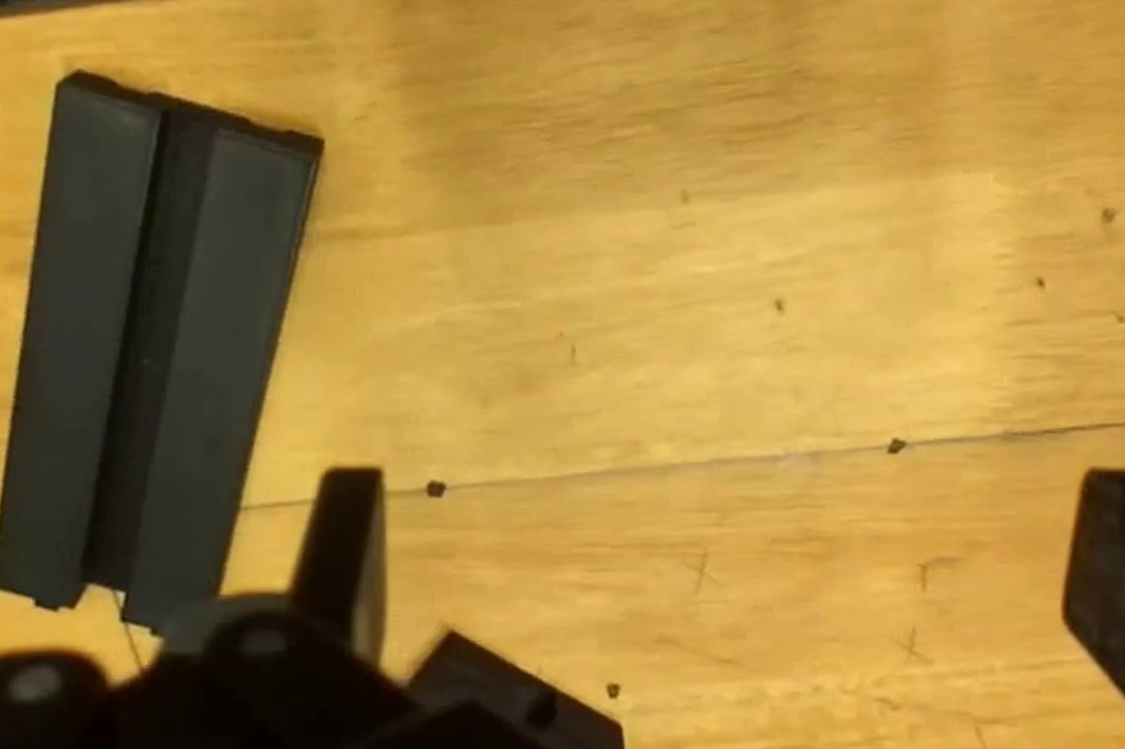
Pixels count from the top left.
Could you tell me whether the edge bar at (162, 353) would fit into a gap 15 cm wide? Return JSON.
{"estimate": true}
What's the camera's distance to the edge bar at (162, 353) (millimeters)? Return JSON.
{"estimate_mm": 336}
